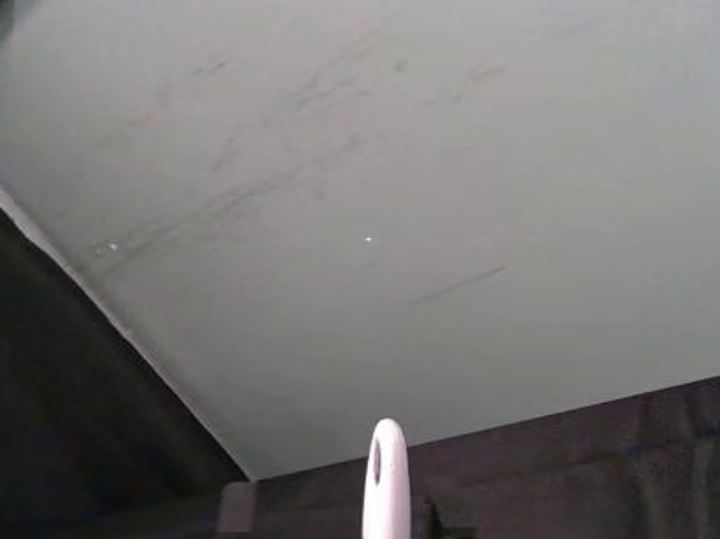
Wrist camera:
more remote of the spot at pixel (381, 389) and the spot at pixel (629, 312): the spot at pixel (381, 389)
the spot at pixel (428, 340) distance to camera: 802mm
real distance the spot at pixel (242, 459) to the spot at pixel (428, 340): 398mm
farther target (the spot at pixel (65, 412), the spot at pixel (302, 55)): the spot at pixel (65, 412)
